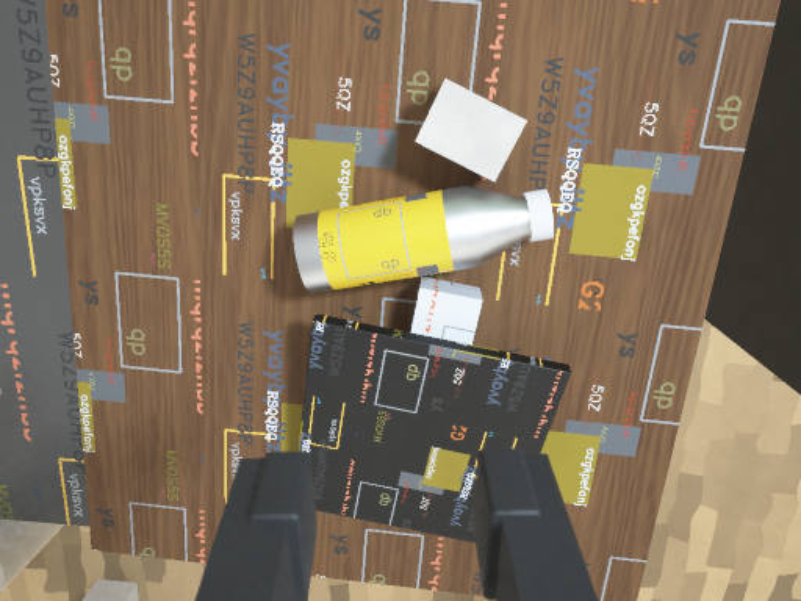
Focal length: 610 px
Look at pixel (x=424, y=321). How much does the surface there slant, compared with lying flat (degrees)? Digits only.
0
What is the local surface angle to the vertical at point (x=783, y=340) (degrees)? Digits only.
0
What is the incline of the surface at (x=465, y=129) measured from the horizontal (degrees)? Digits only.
0
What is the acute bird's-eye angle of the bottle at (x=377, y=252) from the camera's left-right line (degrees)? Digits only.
10
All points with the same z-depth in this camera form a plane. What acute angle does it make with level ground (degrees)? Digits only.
17
